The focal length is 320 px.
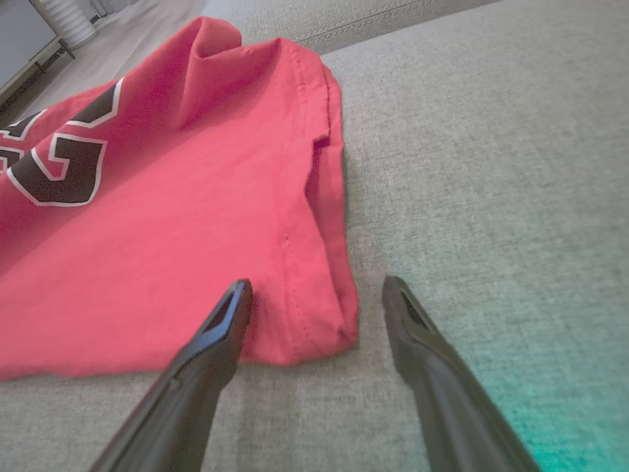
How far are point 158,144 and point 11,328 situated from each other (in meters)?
0.119

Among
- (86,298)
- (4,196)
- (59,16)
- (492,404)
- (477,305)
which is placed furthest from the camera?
(59,16)

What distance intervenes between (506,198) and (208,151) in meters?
0.144

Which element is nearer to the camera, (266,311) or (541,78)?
(266,311)

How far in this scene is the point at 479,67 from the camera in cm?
15.8

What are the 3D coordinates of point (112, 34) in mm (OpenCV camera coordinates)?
(-1507, -1503, 2449)

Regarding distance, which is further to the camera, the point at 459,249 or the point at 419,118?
the point at 419,118

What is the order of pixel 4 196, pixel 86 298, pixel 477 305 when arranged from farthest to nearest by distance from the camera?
pixel 4 196, pixel 86 298, pixel 477 305

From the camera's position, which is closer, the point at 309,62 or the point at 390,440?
the point at 390,440

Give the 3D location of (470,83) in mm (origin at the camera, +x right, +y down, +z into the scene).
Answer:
(71, -69, 151)

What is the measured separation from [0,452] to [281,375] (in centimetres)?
10.8

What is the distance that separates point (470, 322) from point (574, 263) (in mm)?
33

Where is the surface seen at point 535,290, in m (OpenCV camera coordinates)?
(0.059, 0.014, 0.084)

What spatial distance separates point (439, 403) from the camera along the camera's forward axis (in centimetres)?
6.4

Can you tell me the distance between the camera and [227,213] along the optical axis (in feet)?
0.454

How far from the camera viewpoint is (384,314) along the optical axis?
3.53 inches

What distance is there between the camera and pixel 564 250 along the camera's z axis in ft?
0.290

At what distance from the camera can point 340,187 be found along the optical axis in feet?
0.410

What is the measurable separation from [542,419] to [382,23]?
1.279ft

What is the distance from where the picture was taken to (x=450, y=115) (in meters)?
0.139

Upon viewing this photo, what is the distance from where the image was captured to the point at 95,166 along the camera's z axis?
0.598 ft

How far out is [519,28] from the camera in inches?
7.00
